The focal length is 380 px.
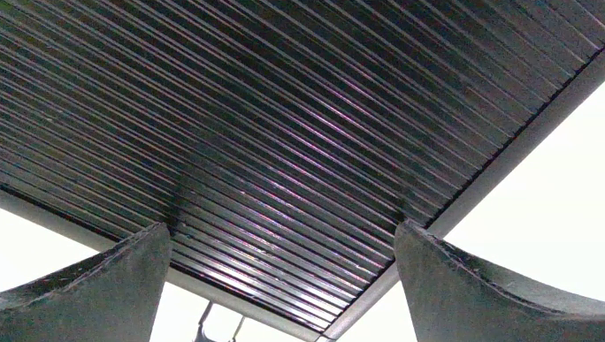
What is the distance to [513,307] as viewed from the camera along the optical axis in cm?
7.2

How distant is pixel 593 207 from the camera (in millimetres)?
221

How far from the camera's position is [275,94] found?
0.409ft

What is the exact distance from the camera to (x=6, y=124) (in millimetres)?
126

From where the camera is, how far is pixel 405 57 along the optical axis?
121 millimetres

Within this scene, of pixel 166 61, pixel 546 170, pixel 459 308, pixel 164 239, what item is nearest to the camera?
pixel 459 308

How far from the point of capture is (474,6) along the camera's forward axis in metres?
0.115

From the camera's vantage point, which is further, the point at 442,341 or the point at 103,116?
the point at 103,116

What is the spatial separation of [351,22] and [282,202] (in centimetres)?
6.7

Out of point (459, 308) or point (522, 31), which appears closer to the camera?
point (459, 308)

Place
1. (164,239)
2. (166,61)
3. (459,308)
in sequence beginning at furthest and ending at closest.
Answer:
1. (164,239)
2. (166,61)
3. (459,308)

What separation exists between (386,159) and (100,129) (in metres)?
0.101

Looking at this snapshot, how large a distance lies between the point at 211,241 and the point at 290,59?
77 mm

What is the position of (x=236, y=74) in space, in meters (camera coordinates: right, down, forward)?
(-0.021, -0.031, 0.122)

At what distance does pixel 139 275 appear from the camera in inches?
4.52

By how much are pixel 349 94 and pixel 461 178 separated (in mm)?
53

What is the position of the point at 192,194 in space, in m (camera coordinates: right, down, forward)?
(-0.041, 0.009, 0.141)

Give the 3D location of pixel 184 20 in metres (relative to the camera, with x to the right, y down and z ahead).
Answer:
(-0.036, -0.045, 0.114)

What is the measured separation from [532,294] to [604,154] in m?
0.176

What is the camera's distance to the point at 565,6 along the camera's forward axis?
0.116 m

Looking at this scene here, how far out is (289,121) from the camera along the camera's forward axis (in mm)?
129

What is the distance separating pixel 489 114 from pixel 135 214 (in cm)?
13.3

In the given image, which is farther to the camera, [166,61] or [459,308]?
[166,61]
